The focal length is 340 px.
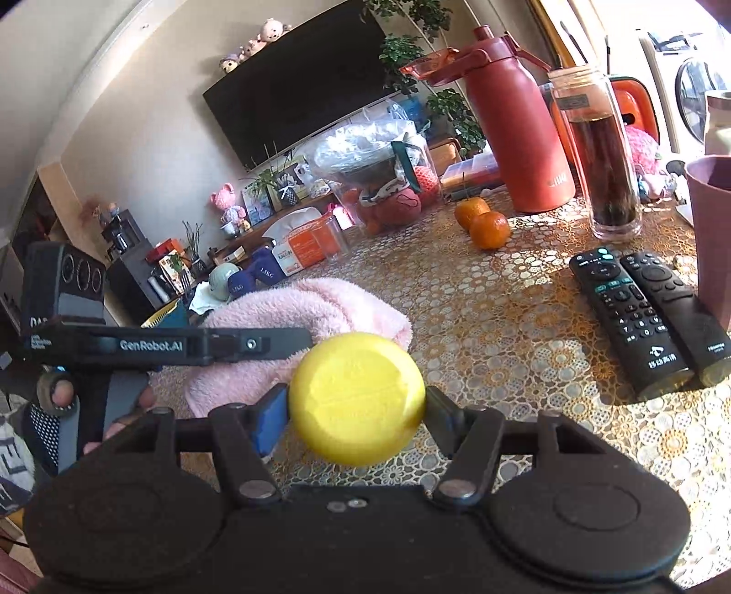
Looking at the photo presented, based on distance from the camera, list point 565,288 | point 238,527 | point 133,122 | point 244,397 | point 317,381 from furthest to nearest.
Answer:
1. point 133,122
2. point 565,288
3. point 244,397
4. point 317,381
5. point 238,527

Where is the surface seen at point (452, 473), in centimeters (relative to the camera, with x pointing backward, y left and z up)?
(-6.1, -1.9, -3.2)

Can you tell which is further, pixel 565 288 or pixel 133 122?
pixel 133 122

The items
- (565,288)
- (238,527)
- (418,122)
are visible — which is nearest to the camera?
(238,527)

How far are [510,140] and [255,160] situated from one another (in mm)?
2025

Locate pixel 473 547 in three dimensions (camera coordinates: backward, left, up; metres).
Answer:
(-0.041, -0.018, -0.036)

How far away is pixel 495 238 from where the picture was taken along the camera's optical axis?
0.366m

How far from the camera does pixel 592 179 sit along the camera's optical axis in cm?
25.7

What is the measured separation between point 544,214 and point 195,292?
2.533ft

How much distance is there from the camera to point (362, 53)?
151.7 centimetres

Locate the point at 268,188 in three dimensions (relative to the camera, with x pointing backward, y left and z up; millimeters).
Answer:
(-2161, 609, 834)

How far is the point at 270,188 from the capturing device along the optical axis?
7.072 feet

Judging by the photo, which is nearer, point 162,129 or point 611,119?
point 611,119

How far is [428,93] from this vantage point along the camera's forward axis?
160.3 centimetres

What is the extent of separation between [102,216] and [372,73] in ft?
8.701

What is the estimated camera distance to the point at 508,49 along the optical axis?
0.994 ft

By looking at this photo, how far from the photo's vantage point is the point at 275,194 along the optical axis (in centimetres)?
216.9

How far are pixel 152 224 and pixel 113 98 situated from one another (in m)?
1.261

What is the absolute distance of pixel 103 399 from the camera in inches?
5.70

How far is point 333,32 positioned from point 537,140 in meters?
1.821

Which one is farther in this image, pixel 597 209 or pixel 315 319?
pixel 597 209

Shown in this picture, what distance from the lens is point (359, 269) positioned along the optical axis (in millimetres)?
541

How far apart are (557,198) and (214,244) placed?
8.483 ft
